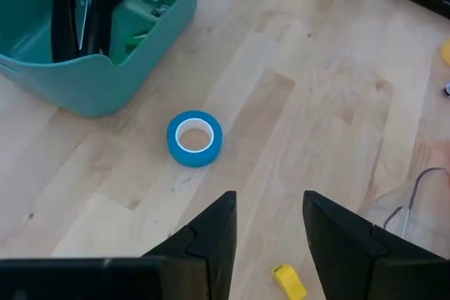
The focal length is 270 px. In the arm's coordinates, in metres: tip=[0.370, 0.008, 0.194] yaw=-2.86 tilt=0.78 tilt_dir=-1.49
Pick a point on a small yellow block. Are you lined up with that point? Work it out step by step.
Small yellow block: at (285, 274)
Where the gripper would land, going straight down: (218, 244)
Error right in the image ≈ 0.065 m
Error up in the image ≈ -0.029 m
Image right, in the arm's axes = (cos(yaw), sin(yaw)) = (cos(-2.86), sin(-2.86)) = (-0.961, -0.278)
Image up, in the arm's axes = (-sin(yaw), cos(yaw)) = (0.278, -0.961)
Move = error right × image right + error up × image up = 0.065 × (-0.961, -0.278) + (-0.029) × (0.278, -0.961) = (-0.071, 0.010) m
Goal = tip + move = (0.370, 0.008) + (-0.071, 0.010) = (0.299, 0.018) m
Length of the move = √((-0.071)² + 0.010²) = 0.072 m
Lined up (within 0.02 m)? 0.072 ≥ 0.02, so no
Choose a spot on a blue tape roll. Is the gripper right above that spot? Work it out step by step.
Blue tape roll: at (194, 119)
Where the gripper would land, going straight down: (218, 244)
Error right in the image ≈ -0.035 m
Error up in the image ≈ 0.133 m
Image right, in the arm's axes = (cos(yaw), sin(yaw)) = (cos(-2.86), sin(-2.86)) = (-0.961, -0.278)
Image up, in the arm's axes = (-sin(yaw), cos(yaw)) = (0.278, -0.961)
Move = error right × image right + error up × image up = -0.035 × (-0.961, -0.278) + 0.133 × (0.278, -0.961) = (0.071, -0.118) m
Goal = tip + move = (0.370, 0.008) + (0.071, -0.118) = (0.441, -0.110) m
Length of the move = √(0.071² + (-0.118)²) = 0.138 m
Lined up (within 0.02 m)? 0.138 ≥ 0.02, so no
